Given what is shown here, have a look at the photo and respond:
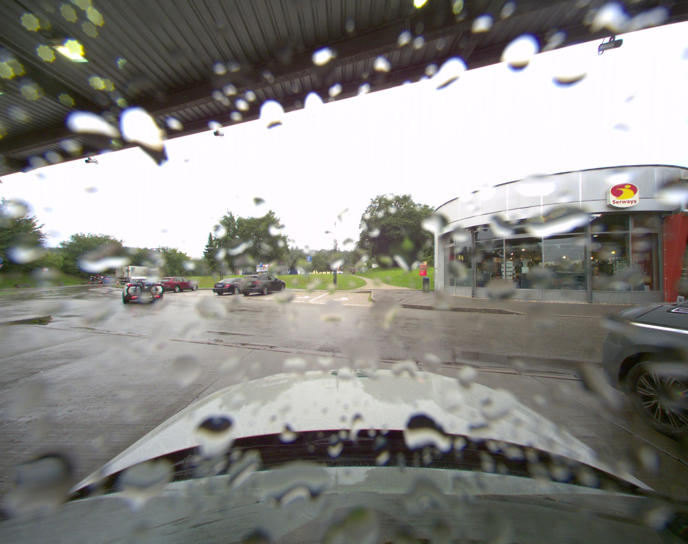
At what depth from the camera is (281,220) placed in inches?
2210

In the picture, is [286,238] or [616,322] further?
[286,238]

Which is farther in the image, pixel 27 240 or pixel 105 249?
pixel 105 249

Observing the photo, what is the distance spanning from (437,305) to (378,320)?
3.38 m

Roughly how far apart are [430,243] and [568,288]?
3285 cm

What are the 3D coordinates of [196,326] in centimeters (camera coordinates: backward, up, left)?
(-779, -159, 432)

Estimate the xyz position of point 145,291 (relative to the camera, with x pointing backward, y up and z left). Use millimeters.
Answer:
(-14530, -1030, 10844)

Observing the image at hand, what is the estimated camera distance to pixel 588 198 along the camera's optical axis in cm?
1045

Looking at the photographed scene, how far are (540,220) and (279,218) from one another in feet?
164

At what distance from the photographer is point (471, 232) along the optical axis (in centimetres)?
1375

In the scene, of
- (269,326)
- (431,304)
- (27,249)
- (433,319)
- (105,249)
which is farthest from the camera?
(105,249)

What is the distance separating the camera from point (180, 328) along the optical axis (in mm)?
7783

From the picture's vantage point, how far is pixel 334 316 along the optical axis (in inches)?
366

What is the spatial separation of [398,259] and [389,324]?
4338 centimetres

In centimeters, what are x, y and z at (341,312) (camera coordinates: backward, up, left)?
(-1020, -154, 11)

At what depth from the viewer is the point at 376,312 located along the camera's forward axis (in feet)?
32.1

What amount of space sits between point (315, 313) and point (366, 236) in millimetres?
37299

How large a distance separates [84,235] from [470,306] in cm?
7668

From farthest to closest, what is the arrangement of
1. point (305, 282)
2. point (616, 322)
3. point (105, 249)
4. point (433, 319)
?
point (105, 249) → point (305, 282) → point (433, 319) → point (616, 322)

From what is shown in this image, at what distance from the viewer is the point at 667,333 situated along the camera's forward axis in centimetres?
235

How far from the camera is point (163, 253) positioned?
231 feet

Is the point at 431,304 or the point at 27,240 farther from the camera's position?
the point at 27,240

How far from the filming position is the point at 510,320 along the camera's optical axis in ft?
26.2
